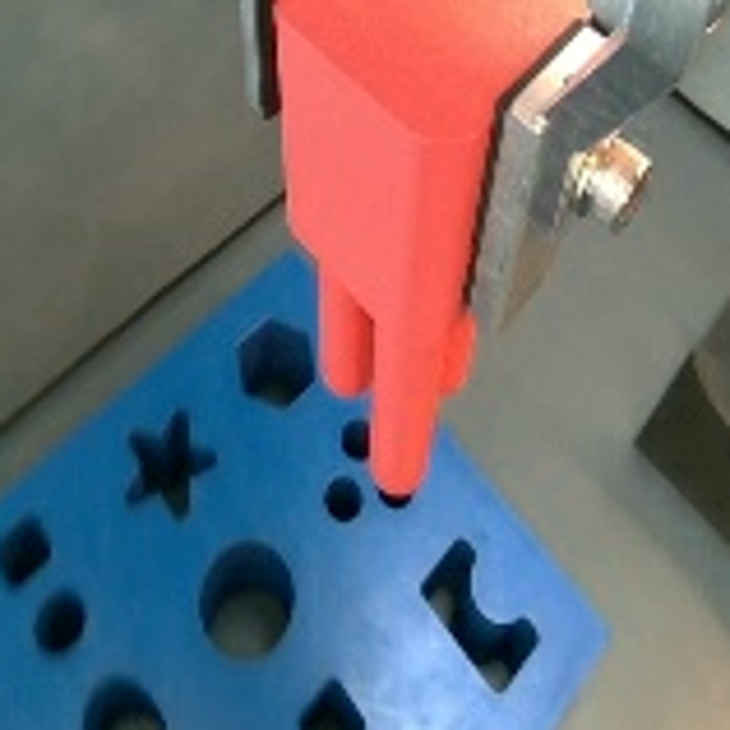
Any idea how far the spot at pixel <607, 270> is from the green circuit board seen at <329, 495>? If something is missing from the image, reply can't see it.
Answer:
can't see it
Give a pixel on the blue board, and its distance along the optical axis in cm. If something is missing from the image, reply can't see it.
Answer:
<25, 616>, 31.5 centimetres
